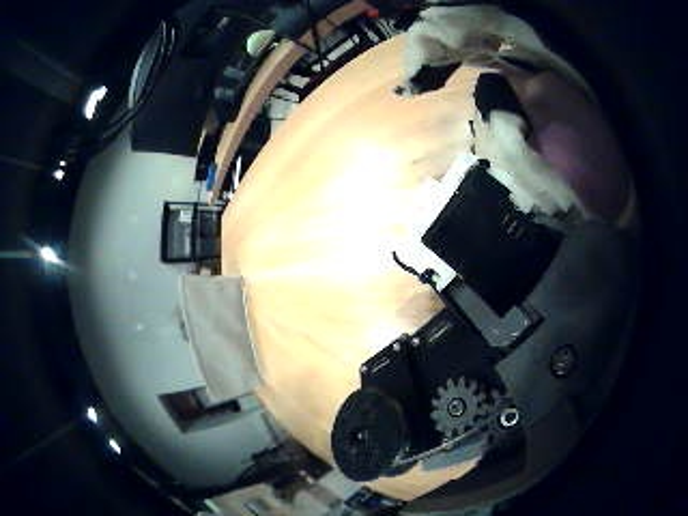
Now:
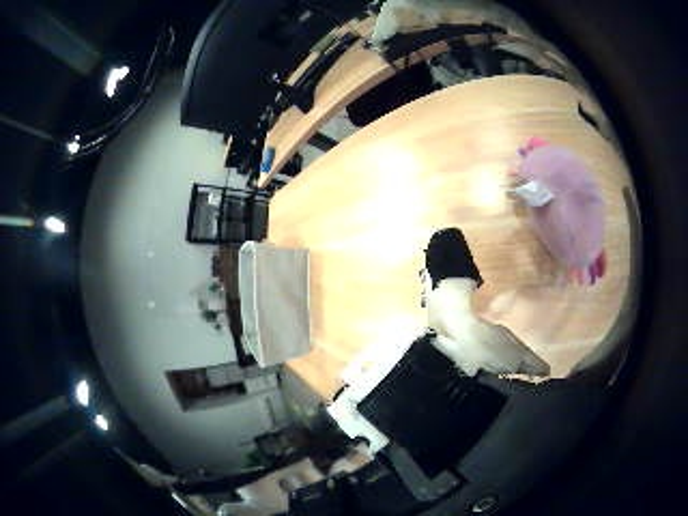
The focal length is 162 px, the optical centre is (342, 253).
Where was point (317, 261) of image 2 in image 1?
[250, 292]
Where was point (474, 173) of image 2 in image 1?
[405, 158]
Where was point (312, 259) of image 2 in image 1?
[247, 289]
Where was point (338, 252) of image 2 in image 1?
[262, 285]
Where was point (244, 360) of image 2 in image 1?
hidden
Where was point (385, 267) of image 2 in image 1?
[298, 313]
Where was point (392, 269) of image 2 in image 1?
[304, 317]
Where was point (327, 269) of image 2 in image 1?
[257, 303]
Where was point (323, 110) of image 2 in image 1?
[241, 116]
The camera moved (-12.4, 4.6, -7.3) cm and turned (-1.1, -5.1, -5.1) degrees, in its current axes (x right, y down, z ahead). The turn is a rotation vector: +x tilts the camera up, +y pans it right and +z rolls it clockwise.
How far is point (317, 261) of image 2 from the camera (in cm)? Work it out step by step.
Same point in image 1: (250, 292)
Lens distortion: too large to triangulate
Estimated depth ≈ 43.9 cm
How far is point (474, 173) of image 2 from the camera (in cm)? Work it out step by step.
Same point in image 1: (405, 158)
Lens distortion: too large to triangulate
Estimated depth ≈ 17.4 cm
